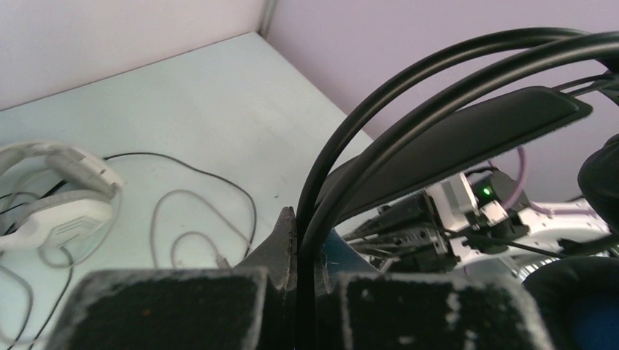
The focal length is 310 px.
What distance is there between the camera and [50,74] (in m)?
0.60

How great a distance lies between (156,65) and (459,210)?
0.76 metres

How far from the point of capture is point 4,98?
0.57 meters

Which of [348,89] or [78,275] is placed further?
[348,89]

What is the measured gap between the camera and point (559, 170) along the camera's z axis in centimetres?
70.8

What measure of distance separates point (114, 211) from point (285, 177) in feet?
1.13

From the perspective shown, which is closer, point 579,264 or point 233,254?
point 579,264

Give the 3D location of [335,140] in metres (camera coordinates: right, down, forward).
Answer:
(0.008, -0.012, 0.108)

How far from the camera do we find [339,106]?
3.226 ft

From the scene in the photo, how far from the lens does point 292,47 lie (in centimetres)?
97.6

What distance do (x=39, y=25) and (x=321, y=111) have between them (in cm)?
61.9

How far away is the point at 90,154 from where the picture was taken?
1.646 ft

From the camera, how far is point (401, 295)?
33 millimetres

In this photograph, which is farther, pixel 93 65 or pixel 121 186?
pixel 93 65

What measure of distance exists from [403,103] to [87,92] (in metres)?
0.75

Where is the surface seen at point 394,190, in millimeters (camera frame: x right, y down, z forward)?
(25, 5, 95)

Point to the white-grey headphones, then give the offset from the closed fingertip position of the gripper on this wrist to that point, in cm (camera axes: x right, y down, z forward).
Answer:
(58,204), offset (-35.9, 2.4, 29.4)

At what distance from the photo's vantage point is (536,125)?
3.36 inches
